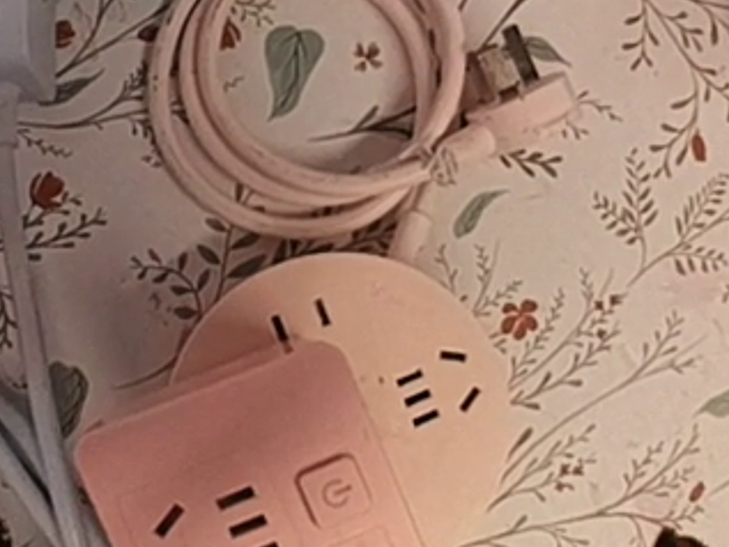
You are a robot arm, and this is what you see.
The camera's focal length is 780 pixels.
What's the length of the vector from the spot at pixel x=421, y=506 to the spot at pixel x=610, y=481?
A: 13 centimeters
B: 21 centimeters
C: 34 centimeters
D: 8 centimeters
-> D
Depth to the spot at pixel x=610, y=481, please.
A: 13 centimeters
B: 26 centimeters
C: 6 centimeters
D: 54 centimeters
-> B
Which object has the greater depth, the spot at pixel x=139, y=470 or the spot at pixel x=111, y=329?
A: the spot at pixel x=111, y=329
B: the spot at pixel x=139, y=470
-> A
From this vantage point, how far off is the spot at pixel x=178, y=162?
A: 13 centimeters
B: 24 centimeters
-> B
